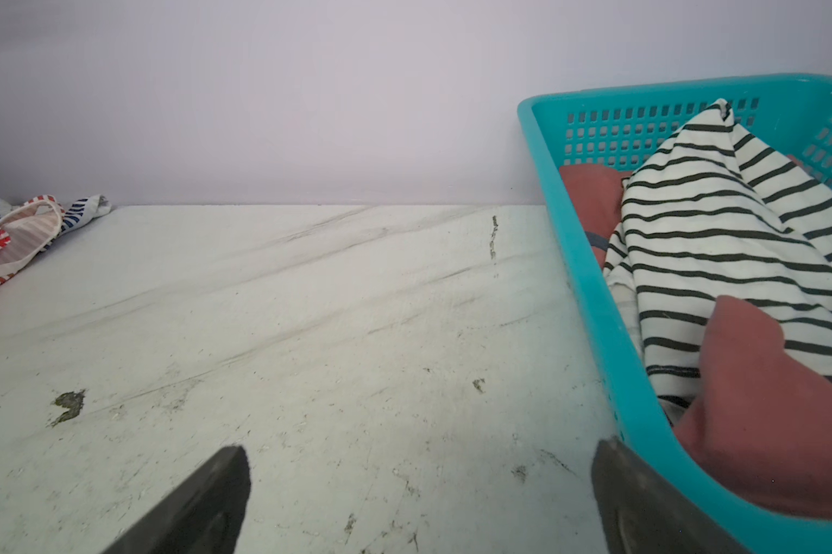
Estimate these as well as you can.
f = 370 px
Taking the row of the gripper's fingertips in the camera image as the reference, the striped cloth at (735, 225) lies above it.
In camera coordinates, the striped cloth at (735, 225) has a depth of 265 millimetres.
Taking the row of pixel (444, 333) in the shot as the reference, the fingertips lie below it.
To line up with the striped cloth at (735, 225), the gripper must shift right.
